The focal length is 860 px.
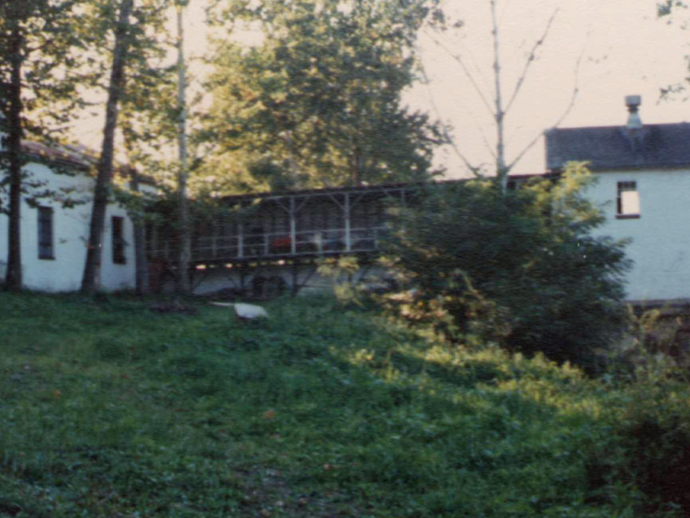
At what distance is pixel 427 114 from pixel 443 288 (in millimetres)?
4545

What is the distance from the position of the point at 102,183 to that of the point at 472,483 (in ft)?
40.0

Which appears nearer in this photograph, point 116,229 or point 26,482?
point 26,482

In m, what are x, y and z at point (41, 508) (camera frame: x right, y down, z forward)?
(-1.66, 1.36, 4.59)

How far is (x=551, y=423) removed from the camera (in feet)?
24.0

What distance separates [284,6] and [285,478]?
12.6 ft

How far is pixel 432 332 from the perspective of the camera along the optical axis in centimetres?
1129

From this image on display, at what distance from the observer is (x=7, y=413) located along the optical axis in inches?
259

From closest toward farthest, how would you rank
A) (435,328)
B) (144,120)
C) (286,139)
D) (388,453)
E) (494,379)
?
(388,453) < (286,139) < (494,379) < (435,328) < (144,120)

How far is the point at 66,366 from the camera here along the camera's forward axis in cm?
927

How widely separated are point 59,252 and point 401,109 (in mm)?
16497

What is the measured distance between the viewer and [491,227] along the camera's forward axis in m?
11.0

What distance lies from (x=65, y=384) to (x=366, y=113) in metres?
3.92

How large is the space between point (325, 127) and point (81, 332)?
19.1 ft

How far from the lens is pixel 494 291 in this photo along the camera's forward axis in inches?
435

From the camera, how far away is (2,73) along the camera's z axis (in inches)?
597

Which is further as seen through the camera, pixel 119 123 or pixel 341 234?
pixel 119 123

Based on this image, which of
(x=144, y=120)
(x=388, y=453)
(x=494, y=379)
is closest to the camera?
(x=388, y=453)

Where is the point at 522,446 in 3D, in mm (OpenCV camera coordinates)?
(1362, 1433, 6560)

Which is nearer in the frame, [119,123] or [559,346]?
[559,346]

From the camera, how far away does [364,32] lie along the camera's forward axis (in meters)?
7.25

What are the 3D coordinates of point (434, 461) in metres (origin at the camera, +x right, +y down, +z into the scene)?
(0.66, 1.48, 6.25)

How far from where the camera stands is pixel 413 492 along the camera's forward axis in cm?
575
